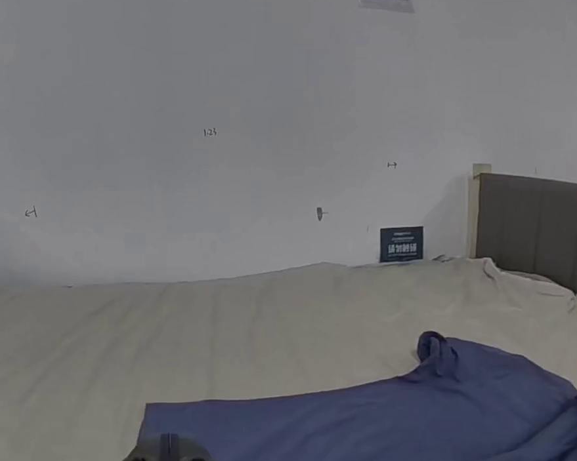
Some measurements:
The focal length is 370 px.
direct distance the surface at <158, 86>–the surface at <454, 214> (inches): 44.0
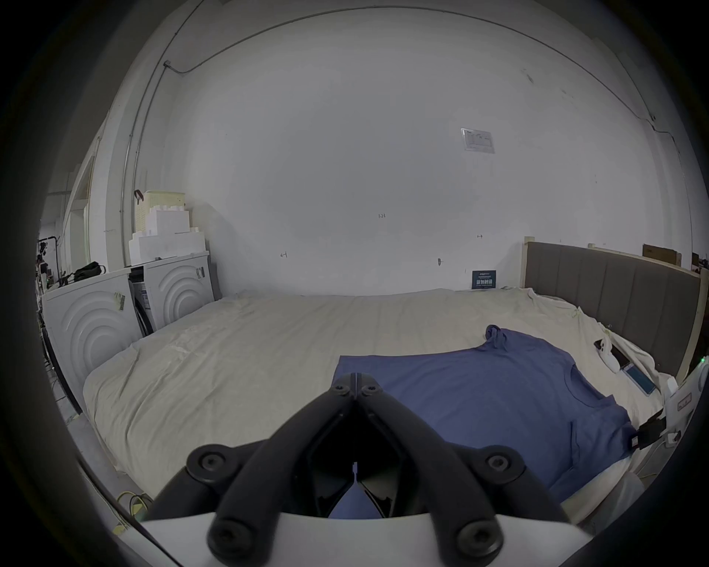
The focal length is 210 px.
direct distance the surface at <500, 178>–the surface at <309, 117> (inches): 51.1
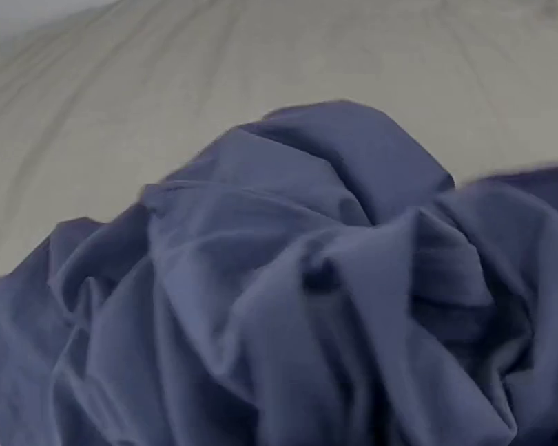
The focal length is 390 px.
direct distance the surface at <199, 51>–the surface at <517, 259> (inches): 14.3
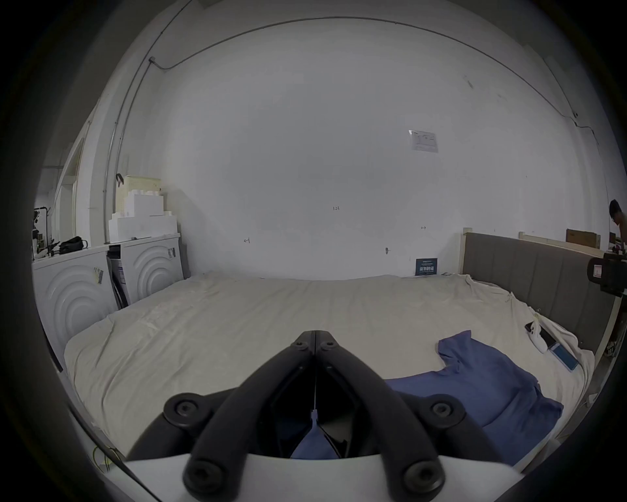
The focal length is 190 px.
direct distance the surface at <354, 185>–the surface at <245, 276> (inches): 38.7
